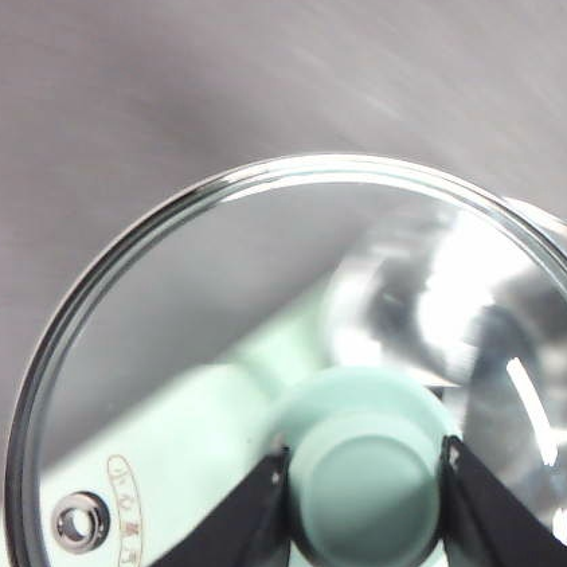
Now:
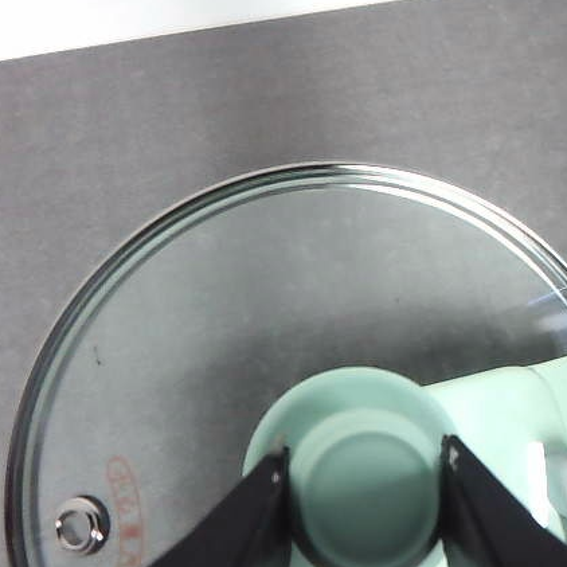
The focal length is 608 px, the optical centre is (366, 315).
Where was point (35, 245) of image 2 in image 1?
out of view
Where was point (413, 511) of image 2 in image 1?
moved
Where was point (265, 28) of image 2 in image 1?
out of view
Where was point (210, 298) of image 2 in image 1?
out of view
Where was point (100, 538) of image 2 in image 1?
moved
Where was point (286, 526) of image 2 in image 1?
on the gripper
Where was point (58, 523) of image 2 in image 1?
moved
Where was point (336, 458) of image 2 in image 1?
moved
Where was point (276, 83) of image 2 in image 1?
out of view
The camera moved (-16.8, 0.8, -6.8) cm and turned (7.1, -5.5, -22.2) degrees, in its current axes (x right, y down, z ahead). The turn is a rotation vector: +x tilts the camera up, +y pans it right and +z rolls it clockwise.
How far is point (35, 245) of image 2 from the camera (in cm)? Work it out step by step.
Match in image 1: out of view, so can't triangulate
Depth ≈ 47.9 cm
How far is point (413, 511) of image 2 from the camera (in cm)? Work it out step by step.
Match in image 1: it moved, so can't triangulate
Depth ≈ 10.7 cm
